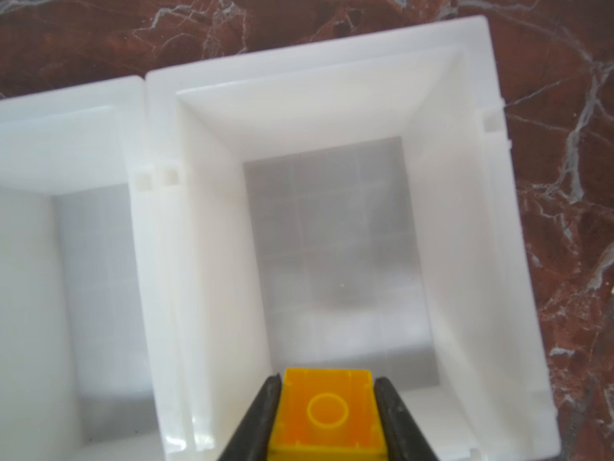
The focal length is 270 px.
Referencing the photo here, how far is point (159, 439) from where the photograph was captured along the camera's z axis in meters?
0.164

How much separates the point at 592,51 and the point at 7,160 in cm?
31.9

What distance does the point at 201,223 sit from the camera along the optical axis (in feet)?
0.331

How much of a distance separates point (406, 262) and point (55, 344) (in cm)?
21.1

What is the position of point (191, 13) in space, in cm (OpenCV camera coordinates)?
(-7.4, -13.1, 18.3)

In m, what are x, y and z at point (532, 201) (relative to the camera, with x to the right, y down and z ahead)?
(0.142, -0.017, 0.162)

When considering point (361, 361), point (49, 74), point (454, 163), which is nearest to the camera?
point (454, 163)

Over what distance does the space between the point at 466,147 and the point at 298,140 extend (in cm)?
8.5

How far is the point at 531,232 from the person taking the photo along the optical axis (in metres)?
0.161

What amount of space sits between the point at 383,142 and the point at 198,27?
0.138 metres

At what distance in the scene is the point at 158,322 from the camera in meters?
0.095

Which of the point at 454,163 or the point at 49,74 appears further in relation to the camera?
the point at 49,74

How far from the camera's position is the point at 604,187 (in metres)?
0.158

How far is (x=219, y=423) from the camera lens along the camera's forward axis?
9.2 cm

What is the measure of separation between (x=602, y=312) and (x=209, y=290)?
0.226m

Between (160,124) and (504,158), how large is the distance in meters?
0.117

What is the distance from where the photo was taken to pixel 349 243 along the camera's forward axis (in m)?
0.166

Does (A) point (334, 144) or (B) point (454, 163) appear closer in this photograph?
(B) point (454, 163)

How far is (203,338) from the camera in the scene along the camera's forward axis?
0.092m

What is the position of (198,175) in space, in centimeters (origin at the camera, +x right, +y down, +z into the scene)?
(-4.0, -1.9, 10.4)

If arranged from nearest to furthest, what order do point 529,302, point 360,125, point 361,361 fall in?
point 529,302 < point 360,125 < point 361,361

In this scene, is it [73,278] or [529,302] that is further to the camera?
[73,278]

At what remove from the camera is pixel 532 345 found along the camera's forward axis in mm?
86
